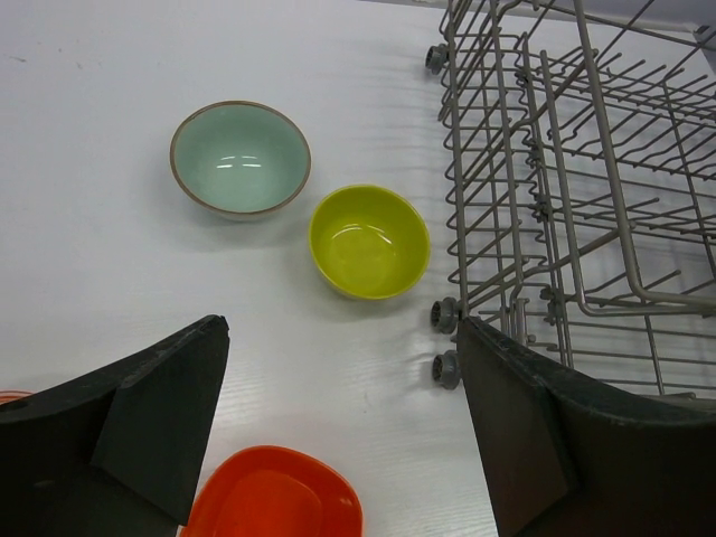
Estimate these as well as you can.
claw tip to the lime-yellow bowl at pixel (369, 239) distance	0.298 metres
